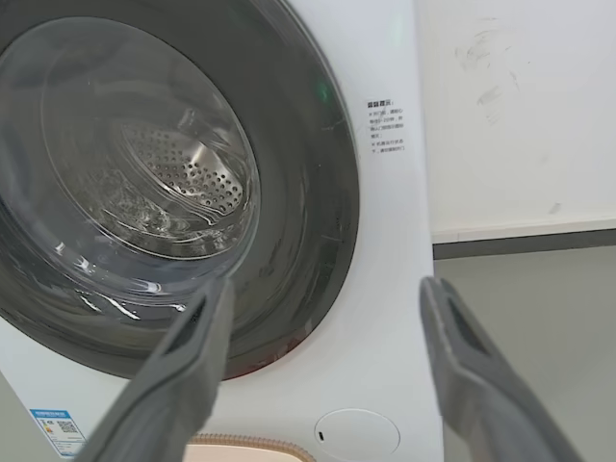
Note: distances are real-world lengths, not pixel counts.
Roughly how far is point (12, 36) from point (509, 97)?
861mm

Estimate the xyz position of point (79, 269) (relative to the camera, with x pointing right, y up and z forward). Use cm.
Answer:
(-28.1, -4.7, 58.4)

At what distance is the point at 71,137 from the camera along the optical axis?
53.0 cm

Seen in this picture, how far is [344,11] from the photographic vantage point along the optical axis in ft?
1.291

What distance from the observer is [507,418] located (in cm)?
7.3

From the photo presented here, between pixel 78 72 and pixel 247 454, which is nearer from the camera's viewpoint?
pixel 78 72

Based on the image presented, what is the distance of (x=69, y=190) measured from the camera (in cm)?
57.1

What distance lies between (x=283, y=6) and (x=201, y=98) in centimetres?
15.5

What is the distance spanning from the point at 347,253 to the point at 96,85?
0.993ft

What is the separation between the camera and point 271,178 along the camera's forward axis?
446mm

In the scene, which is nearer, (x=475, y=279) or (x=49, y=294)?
(x=49, y=294)

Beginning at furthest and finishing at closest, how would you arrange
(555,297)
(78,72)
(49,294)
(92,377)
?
(555,297)
(92,377)
(49,294)
(78,72)

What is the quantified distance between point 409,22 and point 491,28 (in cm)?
63.8

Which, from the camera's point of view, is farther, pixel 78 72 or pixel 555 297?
pixel 555 297

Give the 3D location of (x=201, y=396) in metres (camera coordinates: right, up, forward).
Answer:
(-0.020, -0.031, 0.089)

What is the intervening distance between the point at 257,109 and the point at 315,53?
2.86 inches

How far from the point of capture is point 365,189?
458mm

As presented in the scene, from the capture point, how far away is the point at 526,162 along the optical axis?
1017 mm

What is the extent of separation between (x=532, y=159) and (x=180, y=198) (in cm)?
78.3

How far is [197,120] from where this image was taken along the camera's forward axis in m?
0.502

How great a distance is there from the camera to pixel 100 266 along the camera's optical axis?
592 millimetres

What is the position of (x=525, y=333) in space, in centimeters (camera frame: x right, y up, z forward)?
(40.5, -19.2, 86.8)

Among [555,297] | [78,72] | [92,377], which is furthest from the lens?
[555,297]
